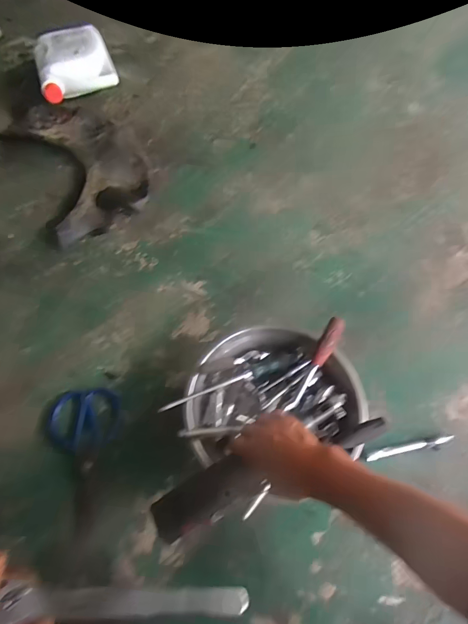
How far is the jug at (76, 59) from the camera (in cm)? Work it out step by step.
Edges: (37, 72), (108, 51)
Physical size across the view ≈ 23.0 cm
Size in pixels = √((108 − 37)² + (72 − 51)²) = 74 px
Focal length ≈ 350 px
Distance from the camera = focal length × physical size / size in pixels = 350 × 23.0 / 74 = 108.8 cm
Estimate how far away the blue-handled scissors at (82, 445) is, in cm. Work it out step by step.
Edges: (117, 393), (75, 535)
Physical size across the view ≈ 24.1 cm
Size in pixels = √((117 − 75)² + (535 − 393)²) = 148 px
Distance from the camera = focal length × physical size / size in pixels = 350 × 24.1 / 148 = 57.0 cm
